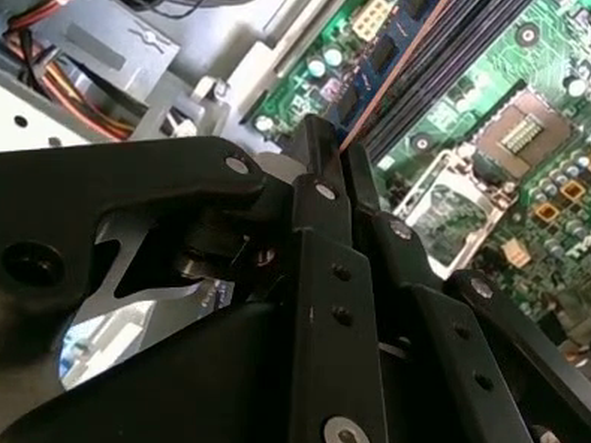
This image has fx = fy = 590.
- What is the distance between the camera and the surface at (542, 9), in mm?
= 275
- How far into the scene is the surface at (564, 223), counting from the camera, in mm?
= 341
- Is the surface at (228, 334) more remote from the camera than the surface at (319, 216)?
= No.
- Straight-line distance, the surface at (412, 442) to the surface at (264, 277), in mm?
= 39
